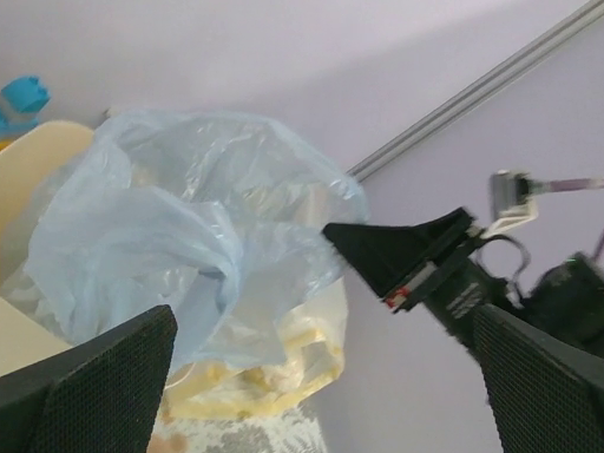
Question: Left/right offset of the crinkled trash bag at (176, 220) with respect to the end effector, in cm? Reply in plain English.
Answer: Around 9.5 cm left.

Question: How much further along its pointing direction must the tool tip go to reach the level of the crinkled trash bag, in cm? Reply in plain English.
Answer: 13.0 cm or so.

